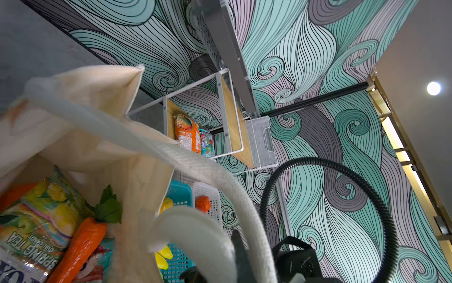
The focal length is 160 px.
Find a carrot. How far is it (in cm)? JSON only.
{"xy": [90, 233], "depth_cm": 26.4}
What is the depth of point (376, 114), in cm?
79.6
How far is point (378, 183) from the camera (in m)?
0.733
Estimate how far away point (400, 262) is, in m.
0.650
